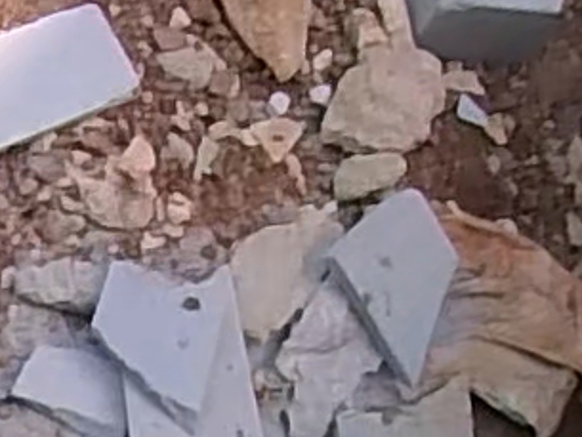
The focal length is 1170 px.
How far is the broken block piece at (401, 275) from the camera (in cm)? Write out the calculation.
Endpoints: (337, 240), (419, 381)
Actual size ≈ 14.0 cm
Size in pixels = √((419 - 337)² + (381 - 240)²) = 163 px
Depth = focal length · actual size / size in pixels = 1170 · 14.0 / 163 = 100.5 cm
